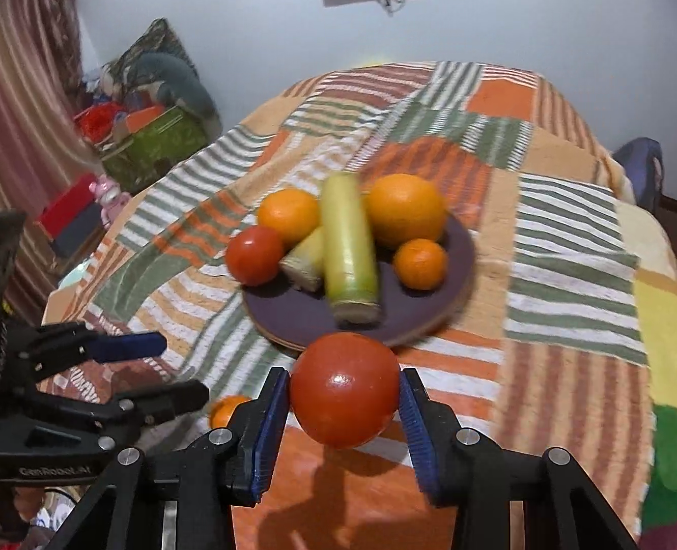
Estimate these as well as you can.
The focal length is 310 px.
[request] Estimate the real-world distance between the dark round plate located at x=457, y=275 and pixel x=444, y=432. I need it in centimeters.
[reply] Roughly 15.6 cm
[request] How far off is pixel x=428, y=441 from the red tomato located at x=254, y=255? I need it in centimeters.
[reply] Roughly 19.0 cm
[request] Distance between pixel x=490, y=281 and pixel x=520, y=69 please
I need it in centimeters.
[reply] Roughly 62.9 cm
